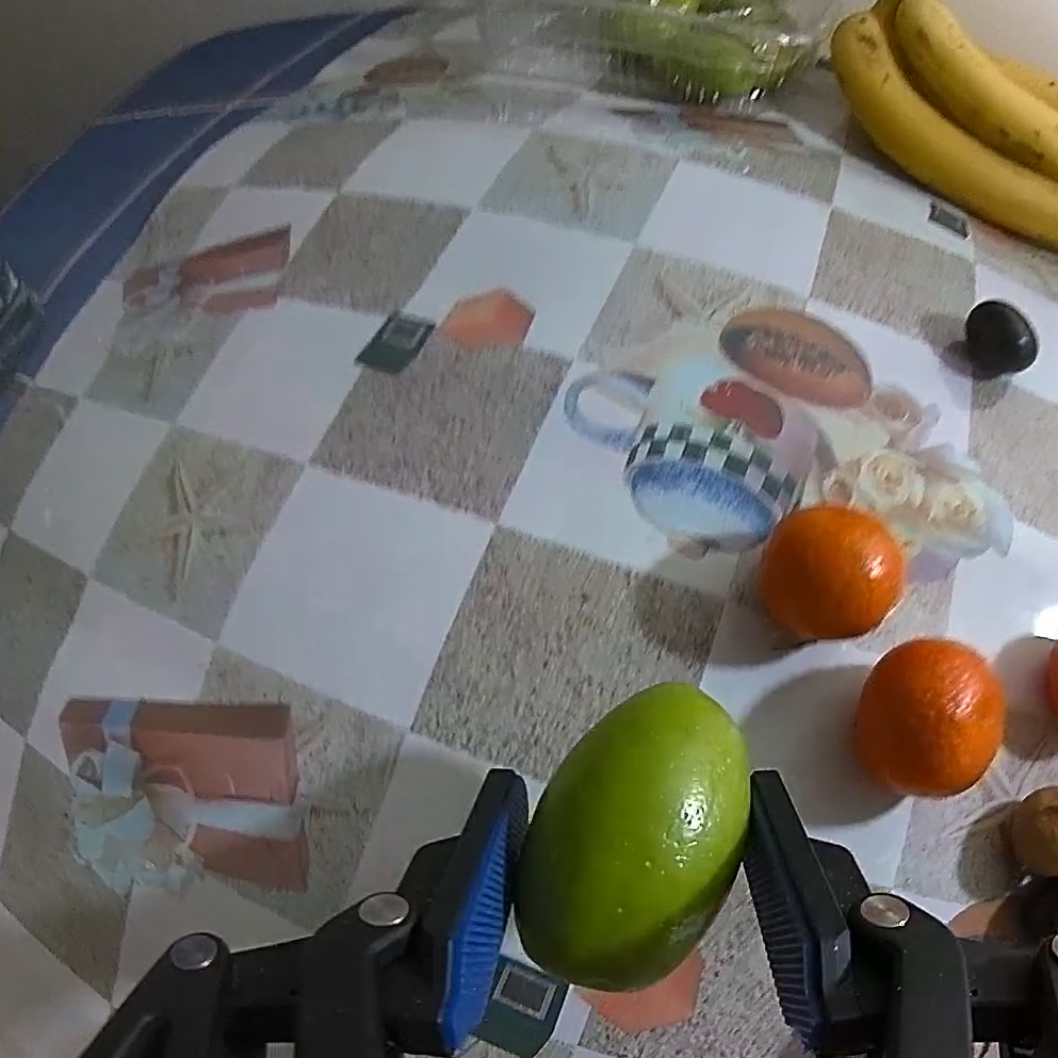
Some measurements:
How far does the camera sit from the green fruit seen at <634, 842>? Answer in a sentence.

From the lens, the green fruit seen at <634, 842> is about 9.4 cm away.

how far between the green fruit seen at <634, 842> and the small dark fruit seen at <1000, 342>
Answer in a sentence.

The segment joining the green fruit seen at <634, 842> and the small dark fruit seen at <1000, 342> has a length of 21.1 cm.

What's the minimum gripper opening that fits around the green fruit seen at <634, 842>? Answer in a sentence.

From the image, the width of the green fruit seen at <634, 842> is estimated at 3.4 cm.

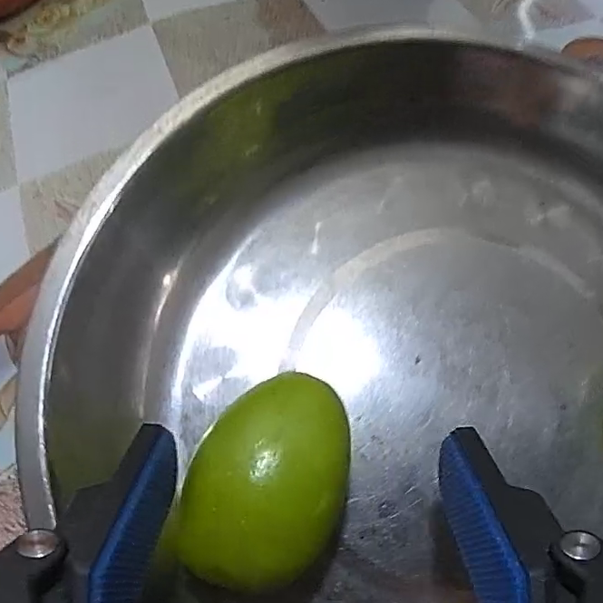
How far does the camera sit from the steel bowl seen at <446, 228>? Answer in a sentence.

From the lens, the steel bowl seen at <446, 228> is about 17.6 cm away.

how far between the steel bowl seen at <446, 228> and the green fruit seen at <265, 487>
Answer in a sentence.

The segment joining the steel bowl seen at <446, 228> and the green fruit seen at <265, 487> has a length of 10.3 cm.

